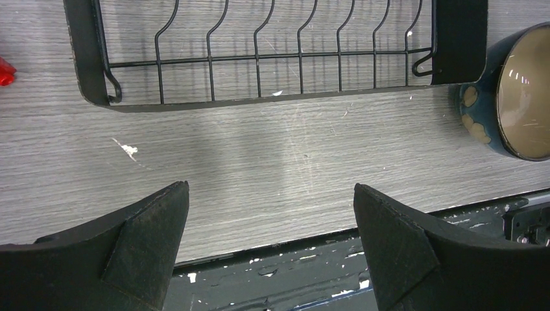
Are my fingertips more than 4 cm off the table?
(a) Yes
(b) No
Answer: a
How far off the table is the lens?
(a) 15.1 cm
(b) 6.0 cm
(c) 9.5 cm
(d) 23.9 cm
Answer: d
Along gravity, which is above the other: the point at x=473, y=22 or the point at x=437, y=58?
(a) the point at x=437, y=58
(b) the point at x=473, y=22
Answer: b
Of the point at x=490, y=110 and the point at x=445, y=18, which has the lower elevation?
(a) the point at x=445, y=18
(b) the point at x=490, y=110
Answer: a
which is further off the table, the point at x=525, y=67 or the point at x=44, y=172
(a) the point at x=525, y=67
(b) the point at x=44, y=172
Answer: a
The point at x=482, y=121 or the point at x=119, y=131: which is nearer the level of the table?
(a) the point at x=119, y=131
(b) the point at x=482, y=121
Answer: a
